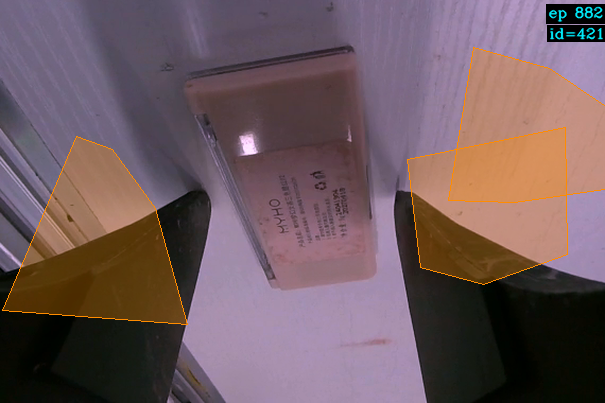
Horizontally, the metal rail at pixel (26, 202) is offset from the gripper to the left.
